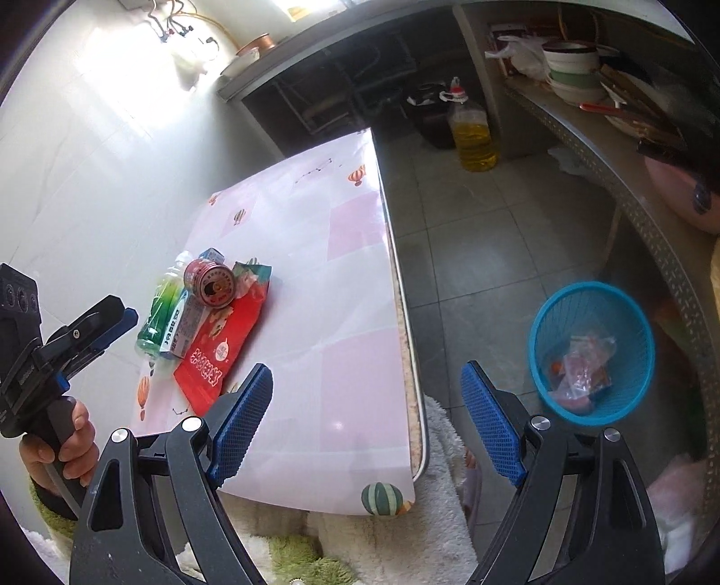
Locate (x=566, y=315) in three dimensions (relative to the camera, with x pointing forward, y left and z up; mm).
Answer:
(441, -390, -39)

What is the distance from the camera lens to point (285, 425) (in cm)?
21.8

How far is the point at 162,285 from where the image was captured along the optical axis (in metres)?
0.400

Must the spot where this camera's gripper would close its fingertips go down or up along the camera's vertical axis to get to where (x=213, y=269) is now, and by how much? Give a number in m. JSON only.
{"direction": "up", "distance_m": 0.071}

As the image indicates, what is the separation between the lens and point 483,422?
0.283ft

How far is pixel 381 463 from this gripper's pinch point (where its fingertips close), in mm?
89

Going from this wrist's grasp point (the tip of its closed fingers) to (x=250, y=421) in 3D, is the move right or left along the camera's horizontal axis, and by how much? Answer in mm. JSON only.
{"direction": "left", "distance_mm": 43}

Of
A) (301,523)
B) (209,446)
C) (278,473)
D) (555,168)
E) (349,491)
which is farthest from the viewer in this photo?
(555,168)

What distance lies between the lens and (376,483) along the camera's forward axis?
0.161 m

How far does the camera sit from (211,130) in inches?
31.63

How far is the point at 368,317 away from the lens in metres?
0.242

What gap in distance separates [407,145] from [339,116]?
1.587ft

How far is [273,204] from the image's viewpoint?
18.23 inches

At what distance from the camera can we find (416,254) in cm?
87.8

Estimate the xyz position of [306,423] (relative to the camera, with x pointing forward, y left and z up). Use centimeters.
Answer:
(21.1, 5.2, -10.7)

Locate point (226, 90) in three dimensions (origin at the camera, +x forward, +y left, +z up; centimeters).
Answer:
(82.6, 61.0, 88.6)

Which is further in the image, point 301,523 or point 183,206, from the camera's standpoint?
point 183,206

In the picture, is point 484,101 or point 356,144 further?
point 484,101

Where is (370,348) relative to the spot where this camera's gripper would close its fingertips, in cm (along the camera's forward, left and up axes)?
(9.5, -0.1, -0.7)

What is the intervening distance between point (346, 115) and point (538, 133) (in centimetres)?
107.9

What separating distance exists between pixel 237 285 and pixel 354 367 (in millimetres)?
230

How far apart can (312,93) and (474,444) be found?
176.9 centimetres

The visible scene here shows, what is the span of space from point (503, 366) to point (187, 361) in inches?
25.37

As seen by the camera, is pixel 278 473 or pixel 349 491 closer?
pixel 349 491

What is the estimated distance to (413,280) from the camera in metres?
0.833

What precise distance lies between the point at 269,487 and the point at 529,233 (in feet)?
2.841

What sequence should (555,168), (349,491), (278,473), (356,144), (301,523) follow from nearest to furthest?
(349,491), (278,473), (301,523), (356,144), (555,168)
